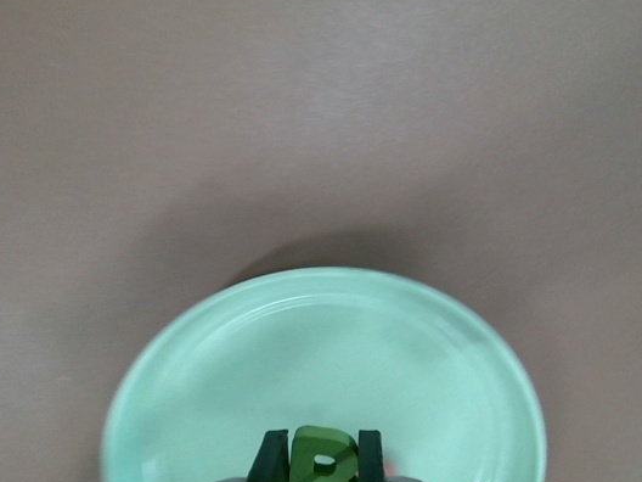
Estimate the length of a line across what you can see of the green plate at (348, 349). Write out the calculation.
Actual size: about 17.9 cm
Edges: (121, 387), (535, 395)
Size in pixels = sqrt((535 - 121)^2 + (395 - 387)^2) = 414 px
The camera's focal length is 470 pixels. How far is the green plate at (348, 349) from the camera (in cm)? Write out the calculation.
Depth = focal length * actual size / size in pixels = 470 * 17.9 / 414 = 20.3 cm
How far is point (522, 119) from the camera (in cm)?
19.9
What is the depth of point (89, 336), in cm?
21.7
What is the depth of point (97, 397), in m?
0.22
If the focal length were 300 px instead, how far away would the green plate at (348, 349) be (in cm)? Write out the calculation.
Depth = focal length * actual size / size in pixels = 300 * 17.9 / 414 = 13.0 cm
